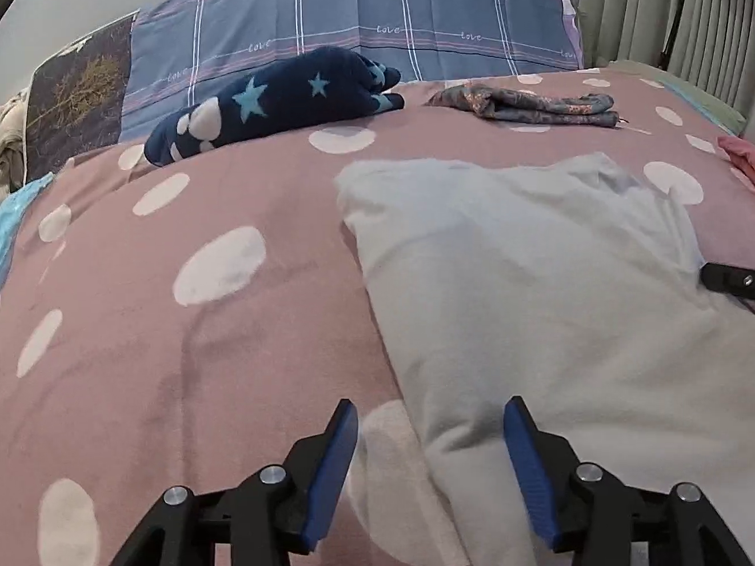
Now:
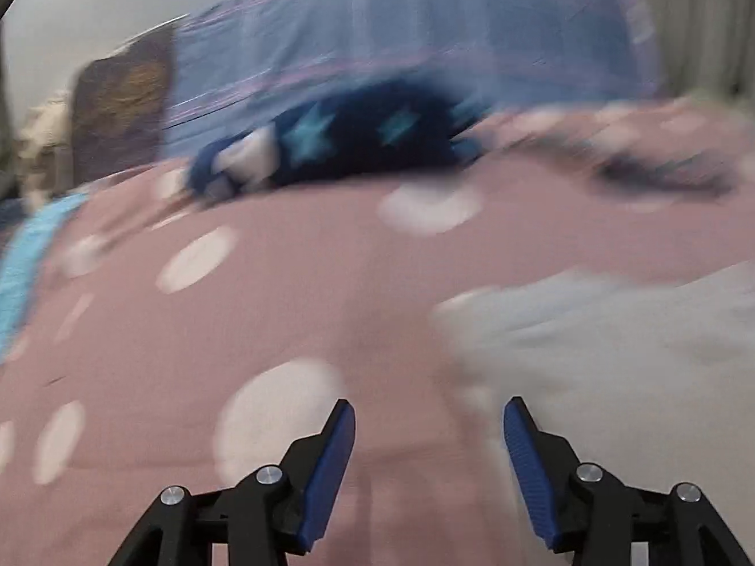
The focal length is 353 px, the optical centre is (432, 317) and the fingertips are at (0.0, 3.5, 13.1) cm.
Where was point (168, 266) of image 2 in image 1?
[137, 202]
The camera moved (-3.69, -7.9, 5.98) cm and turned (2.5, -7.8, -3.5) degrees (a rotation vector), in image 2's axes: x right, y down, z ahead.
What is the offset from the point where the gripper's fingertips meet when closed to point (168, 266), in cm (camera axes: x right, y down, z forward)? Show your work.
Same point in image 1: (137, 202)
Lens distortion: too large to triangulate
Estimated depth ≈ 23.8 cm
Right of the camera ≈ -22.7 cm
Down from the camera ≈ -4.4 cm
Offset = (right, down, depth) − fingertips = (-22.7, -4.4, 23.8) − (0.0, 3.5, 13.1) = (-22.7, -7.9, 10.7) cm
Between the fingers? no
